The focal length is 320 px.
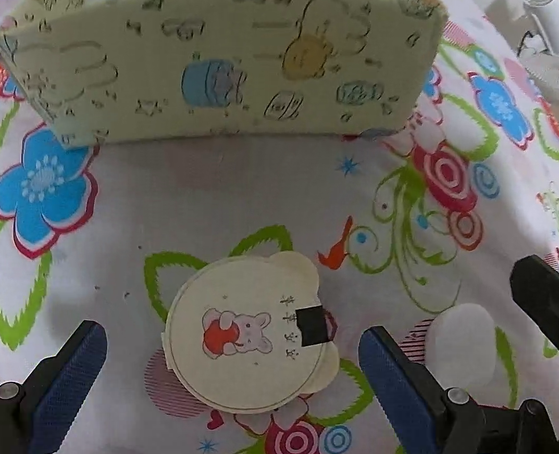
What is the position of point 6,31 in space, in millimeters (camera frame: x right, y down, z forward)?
(-105, -82, 74)

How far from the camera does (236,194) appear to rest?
0.168 metres

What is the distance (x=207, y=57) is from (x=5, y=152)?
166 mm

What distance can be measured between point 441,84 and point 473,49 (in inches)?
4.36

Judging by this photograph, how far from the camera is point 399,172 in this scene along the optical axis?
187mm

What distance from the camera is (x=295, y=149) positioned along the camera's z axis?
0.594 ft

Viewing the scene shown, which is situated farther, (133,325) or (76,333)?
(133,325)

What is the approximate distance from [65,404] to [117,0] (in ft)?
0.439

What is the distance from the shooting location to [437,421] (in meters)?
0.062

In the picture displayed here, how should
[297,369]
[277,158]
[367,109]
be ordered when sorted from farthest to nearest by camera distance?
[277,158], [367,109], [297,369]

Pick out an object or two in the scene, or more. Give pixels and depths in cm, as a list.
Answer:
- round cream case [251,335]: 13.8 cm

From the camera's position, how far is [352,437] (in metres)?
0.136

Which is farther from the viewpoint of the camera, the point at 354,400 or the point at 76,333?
the point at 354,400

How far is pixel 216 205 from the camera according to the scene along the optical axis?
164 millimetres

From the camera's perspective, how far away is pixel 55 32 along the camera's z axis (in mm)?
82

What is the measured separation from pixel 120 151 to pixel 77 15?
0.096 metres

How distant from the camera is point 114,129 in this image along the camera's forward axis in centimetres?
15.0

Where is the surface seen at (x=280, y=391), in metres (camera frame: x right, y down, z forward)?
(0.002, 0.073, 0.130)
